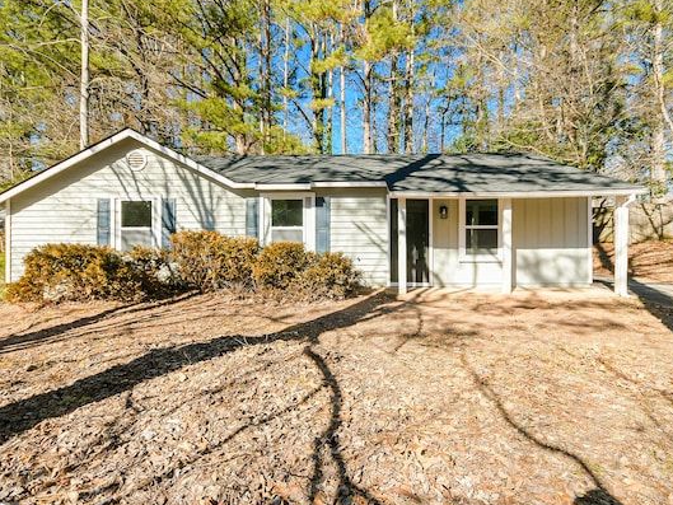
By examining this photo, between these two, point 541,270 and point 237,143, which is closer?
point 541,270

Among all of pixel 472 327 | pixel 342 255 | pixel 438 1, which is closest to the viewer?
pixel 472 327

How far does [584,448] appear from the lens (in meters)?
2.30

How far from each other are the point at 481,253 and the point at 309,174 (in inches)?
185

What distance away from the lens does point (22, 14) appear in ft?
42.2

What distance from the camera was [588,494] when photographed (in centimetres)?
192

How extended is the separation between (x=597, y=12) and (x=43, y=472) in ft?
58.4

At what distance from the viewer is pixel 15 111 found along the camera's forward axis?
1300 centimetres

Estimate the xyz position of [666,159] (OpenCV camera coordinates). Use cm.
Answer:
(1229, -346, 1287)

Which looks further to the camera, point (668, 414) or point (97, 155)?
point (97, 155)

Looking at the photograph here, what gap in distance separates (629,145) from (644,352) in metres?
12.8

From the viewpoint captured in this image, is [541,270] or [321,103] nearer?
[541,270]

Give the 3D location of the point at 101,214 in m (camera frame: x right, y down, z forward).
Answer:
(-5.75, -0.93, 8.79)

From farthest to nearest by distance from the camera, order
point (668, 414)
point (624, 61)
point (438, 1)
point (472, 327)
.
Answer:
point (438, 1), point (624, 61), point (472, 327), point (668, 414)

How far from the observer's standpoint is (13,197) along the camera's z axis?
861 cm

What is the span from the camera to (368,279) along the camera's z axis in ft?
28.6

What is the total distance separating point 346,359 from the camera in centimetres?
390

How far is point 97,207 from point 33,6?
9.51m

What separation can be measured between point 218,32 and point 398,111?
906 centimetres

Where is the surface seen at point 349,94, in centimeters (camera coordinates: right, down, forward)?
(72, -848, 1909)

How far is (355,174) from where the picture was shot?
350 inches

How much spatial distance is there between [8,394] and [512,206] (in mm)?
9191

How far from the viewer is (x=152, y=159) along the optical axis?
887 centimetres
